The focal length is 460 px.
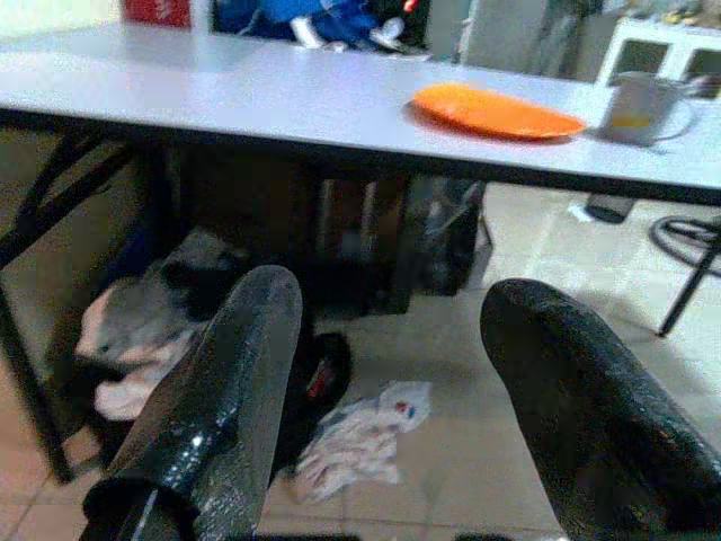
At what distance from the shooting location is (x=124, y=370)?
0.73 metres

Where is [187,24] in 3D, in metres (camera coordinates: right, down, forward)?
(-0.364, -0.516, 0.962)

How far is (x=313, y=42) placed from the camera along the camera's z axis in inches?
40.32

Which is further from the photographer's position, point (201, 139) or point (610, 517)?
point (201, 139)

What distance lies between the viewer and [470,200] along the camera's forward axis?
1325 mm

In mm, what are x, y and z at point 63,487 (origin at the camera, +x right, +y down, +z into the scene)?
(-516, 384, 797)

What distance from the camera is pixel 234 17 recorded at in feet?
3.40

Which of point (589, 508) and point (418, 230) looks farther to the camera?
point (418, 230)

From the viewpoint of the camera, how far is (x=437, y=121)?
0.53 meters

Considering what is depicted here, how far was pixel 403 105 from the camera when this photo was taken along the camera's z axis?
22.74 inches

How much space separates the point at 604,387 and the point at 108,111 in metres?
0.46

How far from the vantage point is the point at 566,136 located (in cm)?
53.7

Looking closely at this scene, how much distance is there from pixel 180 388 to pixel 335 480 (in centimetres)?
83.5

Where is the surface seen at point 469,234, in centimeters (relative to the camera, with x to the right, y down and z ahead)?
(32.1, -9.4, 133.1)

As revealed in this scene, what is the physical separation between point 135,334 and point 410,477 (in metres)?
0.57

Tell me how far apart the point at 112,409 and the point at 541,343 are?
73.7cm

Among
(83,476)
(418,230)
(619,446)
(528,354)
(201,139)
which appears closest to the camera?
(619,446)

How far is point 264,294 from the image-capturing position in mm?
82

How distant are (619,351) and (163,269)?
3.099 feet

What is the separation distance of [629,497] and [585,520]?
1.1cm

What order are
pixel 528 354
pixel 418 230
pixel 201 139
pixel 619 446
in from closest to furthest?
1. pixel 619 446
2. pixel 528 354
3. pixel 201 139
4. pixel 418 230

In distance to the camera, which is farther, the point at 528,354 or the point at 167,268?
the point at 167,268

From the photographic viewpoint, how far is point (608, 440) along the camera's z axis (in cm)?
6.0
